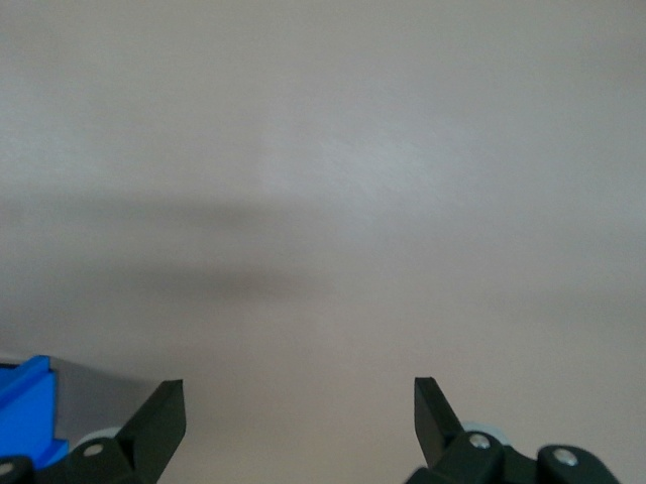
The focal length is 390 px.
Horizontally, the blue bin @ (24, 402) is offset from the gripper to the left.
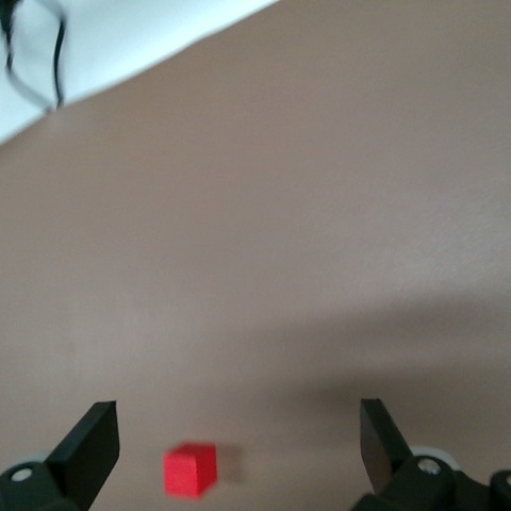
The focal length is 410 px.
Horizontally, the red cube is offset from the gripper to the left.
